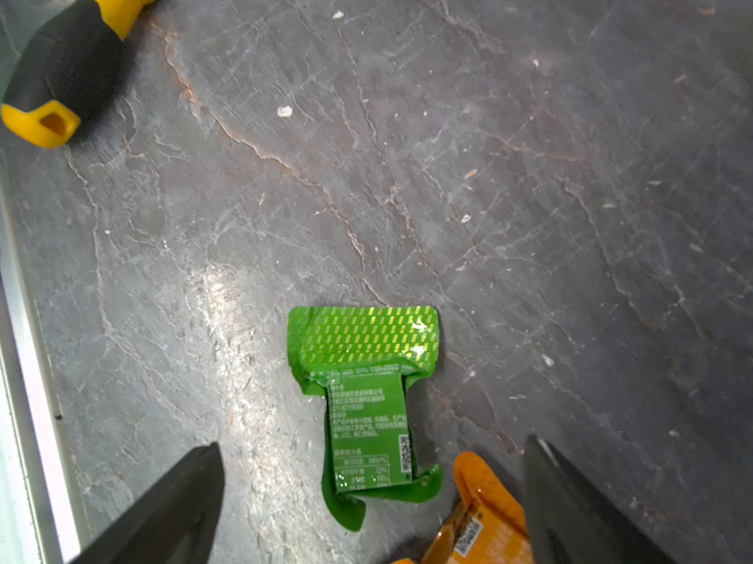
Q1. Would moving the gripper 4 centimetres in its pointing direction leave it still before the orange cookie located at [471, 549]? True or false?
A1. false

Q2. Would moving the gripper 9 centimetres in its pointing direction leave it still before the green cookie located at [366, 423]? True or false?
A2. false

Q3. To center the gripper on the orange cookie located at [471, 549], go left or right?
A3. right

